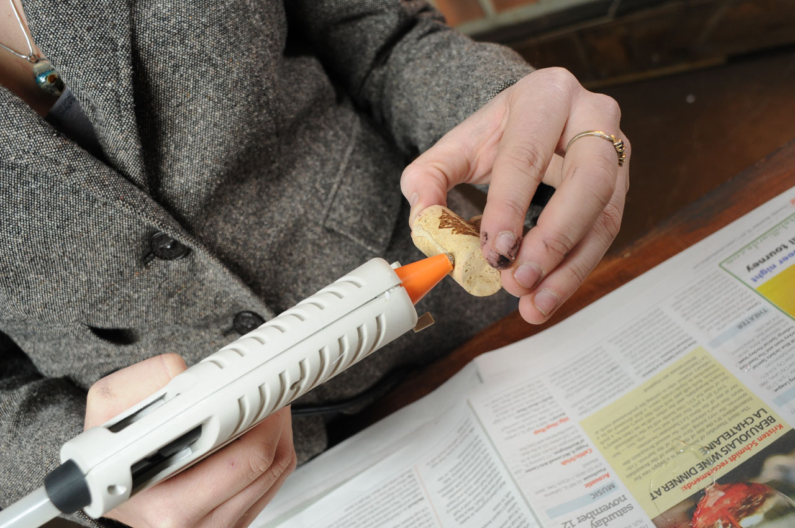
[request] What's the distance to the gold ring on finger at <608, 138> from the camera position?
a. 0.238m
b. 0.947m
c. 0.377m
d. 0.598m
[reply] a
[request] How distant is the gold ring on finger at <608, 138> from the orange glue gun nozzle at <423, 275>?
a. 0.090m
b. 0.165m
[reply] a
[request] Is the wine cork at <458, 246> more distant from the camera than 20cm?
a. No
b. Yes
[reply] b
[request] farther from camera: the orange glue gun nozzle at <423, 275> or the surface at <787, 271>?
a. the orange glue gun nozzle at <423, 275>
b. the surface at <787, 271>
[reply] b
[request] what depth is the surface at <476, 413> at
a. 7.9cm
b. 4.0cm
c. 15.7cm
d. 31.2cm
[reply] d
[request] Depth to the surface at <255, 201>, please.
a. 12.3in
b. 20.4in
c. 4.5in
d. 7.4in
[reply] a
